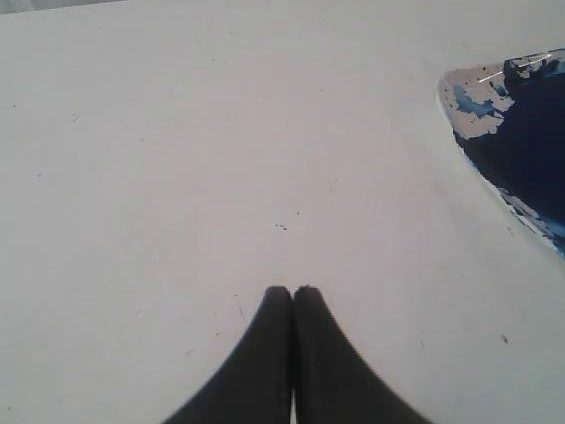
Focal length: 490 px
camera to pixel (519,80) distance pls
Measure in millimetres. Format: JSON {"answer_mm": 392}
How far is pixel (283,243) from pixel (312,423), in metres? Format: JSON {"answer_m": 0.245}
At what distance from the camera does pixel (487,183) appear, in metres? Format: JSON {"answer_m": 0.304}
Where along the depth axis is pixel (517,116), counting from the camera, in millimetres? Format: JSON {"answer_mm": 366}
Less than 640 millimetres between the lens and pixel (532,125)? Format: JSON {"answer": true}
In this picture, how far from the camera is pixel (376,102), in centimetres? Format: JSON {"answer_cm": 41.7}
